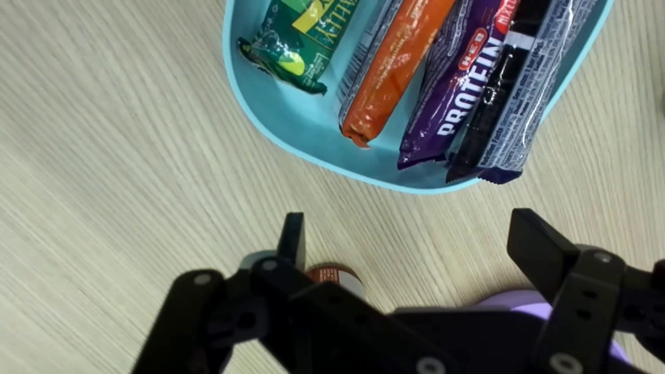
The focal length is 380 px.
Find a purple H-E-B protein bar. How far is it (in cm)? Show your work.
Position in the image: (462, 88)
Opposite edges: (425, 70), (480, 94)
Size in pixels = sqrt((480 - 425)**2 + (94 - 70)**2) = 60 px
Physical size ~ 3.3 cm
Distance = focal length * physical size / size in pixels = 380 * 3.3 / 60 = 20.9 cm
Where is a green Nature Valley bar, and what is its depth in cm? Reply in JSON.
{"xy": [306, 47], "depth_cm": 19.7}
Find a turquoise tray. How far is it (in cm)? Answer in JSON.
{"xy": [322, 129], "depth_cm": 24.5}
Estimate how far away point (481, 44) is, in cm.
19.2
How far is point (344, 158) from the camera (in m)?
0.239
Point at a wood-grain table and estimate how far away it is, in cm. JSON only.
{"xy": [129, 156], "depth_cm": 25.0}
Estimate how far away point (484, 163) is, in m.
0.215
